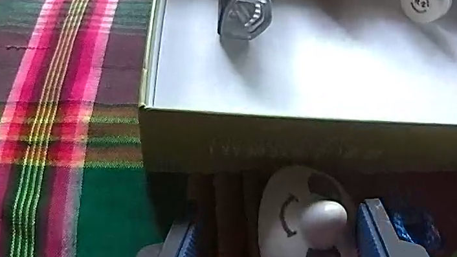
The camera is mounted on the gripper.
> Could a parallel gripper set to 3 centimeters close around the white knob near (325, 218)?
Yes
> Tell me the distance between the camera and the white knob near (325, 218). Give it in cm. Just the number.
11.0
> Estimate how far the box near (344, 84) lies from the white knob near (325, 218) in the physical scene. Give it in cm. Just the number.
8.2
